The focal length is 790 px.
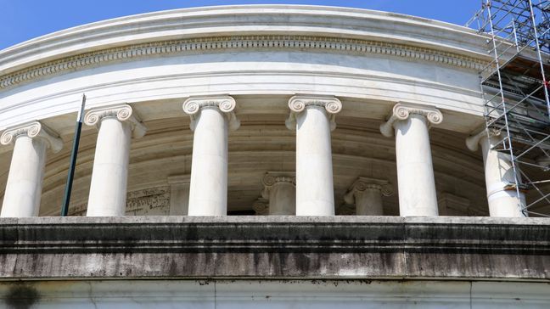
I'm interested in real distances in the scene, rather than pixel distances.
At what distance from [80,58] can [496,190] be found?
2510cm

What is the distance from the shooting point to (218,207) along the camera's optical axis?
38.8 m

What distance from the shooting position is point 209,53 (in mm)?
45344

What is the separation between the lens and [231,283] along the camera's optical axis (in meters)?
10.3

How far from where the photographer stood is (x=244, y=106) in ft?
145

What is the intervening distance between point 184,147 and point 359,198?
39.1ft

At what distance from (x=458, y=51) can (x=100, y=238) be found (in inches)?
1521

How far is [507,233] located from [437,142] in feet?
136

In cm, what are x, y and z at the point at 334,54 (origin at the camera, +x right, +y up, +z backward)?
(344, 574, -4534)

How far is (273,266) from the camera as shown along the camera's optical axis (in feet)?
33.8

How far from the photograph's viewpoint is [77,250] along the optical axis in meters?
10.4

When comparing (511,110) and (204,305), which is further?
(511,110)

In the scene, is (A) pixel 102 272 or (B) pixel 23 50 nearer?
(A) pixel 102 272

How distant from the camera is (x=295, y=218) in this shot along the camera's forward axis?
33.9 feet

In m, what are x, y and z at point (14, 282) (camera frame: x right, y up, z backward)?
(-3.42, -1.68, -10.34)

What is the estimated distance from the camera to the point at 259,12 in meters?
44.6

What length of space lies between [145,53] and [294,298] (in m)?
37.2

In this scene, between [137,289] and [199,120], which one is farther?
[199,120]

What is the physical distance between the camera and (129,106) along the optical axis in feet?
144

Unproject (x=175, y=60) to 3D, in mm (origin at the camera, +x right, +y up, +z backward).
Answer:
(-5747, 5405, -45406)

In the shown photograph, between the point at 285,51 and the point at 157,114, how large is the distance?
8.18m
